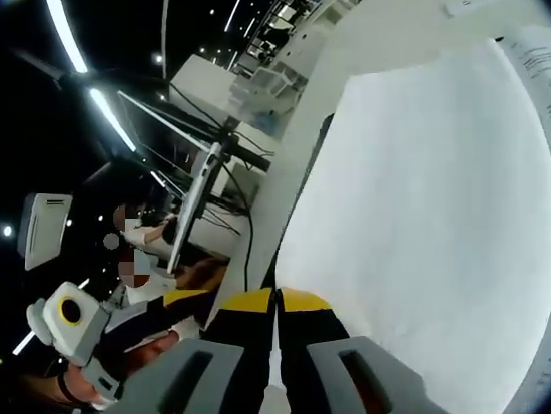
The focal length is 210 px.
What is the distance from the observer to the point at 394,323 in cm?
10.0

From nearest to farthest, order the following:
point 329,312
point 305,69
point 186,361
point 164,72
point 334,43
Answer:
point 186,361 → point 329,312 → point 334,43 → point 305,69 → point 164,72

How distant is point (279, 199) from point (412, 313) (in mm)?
279

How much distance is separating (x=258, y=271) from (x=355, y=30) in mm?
609

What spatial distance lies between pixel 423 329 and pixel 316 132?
1.047 ft

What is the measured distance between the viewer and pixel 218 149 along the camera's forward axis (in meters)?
0.39

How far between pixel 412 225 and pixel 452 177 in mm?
43

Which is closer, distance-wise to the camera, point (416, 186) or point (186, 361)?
point (186, 361)

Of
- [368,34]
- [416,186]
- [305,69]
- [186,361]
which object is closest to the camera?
[186,361]

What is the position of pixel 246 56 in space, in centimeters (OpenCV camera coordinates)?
(-62.9, -337.0, 386.0)

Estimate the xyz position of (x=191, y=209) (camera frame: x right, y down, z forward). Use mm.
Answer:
(-155, 5, 372)

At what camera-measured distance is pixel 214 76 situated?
12.164 ft

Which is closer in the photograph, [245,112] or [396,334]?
[396,334]

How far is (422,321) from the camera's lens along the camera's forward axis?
85 millimetres

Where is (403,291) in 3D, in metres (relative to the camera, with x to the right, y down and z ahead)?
(0.081, 0.054, 0.109)

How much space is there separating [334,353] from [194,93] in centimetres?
451.9

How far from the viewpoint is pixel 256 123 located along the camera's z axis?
148.28 inches

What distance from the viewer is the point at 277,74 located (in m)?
2.55

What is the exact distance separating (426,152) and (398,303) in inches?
4.30

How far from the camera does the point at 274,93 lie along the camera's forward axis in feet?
9.71

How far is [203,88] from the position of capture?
3634 millimetres

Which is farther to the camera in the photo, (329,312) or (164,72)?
(164,72)

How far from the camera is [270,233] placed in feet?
1.06
